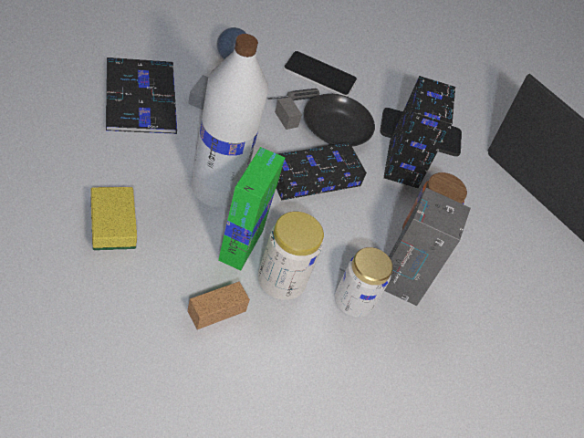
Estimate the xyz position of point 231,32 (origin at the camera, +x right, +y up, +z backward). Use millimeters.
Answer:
(-115, 352, -1397)

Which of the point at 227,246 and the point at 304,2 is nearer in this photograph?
the point at 227,246

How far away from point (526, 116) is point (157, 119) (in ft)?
2.128

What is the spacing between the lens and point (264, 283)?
1.120m

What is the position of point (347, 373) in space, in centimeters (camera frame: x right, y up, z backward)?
(8.1, -22.6, -108.1)

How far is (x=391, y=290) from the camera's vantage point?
1177 mm

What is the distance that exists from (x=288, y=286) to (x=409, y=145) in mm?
348

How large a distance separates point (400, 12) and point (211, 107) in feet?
2.510

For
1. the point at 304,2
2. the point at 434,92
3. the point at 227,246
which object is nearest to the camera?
the point at 227,246

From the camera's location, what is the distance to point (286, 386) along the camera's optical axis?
1048 mm

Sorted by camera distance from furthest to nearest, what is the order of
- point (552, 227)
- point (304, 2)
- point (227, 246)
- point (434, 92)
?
point (304, 2), point (552, 227), point (434, 92), point (227, 246)

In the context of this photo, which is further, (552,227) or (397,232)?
(552,227)

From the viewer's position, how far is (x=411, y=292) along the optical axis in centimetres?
116.1

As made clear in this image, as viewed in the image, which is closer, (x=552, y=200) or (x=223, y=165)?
(x=223, y=165)

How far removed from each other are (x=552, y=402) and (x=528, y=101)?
20.01 inches

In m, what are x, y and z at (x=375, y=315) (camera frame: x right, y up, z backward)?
(0.130, -0.150, -1.153)

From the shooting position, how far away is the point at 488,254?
128.0 cm

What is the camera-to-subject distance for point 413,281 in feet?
3.742

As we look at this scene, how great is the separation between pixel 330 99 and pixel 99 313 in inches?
24.28

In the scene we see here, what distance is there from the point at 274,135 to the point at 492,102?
49.6 cm

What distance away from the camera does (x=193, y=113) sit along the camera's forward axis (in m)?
1.338

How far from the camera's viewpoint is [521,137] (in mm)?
1338

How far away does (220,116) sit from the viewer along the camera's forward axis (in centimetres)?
106.3
